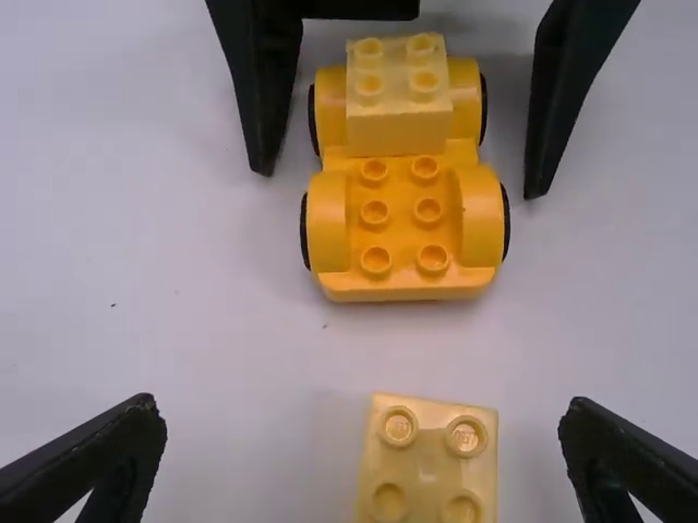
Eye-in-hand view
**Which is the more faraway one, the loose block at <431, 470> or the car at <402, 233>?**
the car

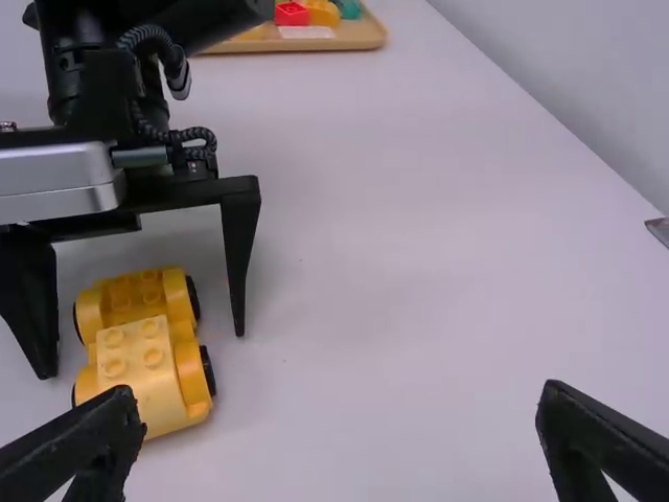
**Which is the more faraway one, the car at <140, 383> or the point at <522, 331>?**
the point at <522, 331>

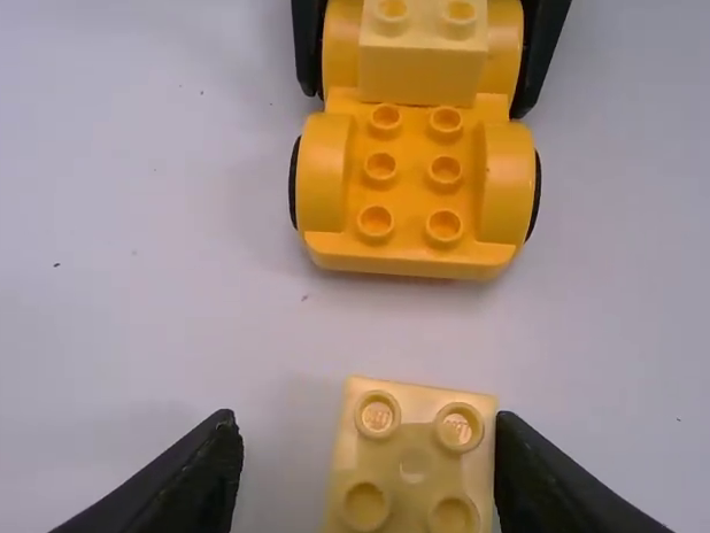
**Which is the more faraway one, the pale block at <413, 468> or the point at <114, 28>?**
the point at <114, 28>

